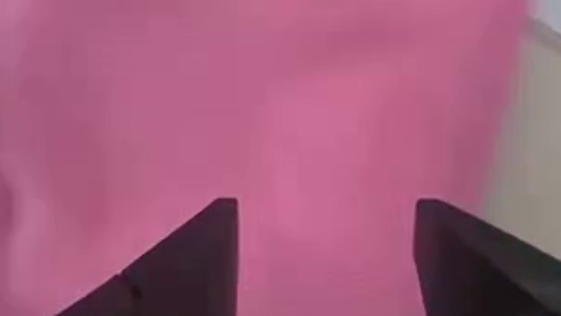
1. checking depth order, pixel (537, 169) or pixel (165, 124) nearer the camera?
Pixel (537, 169)
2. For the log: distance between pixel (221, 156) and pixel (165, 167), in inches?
0.6in
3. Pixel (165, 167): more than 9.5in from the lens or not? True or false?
False
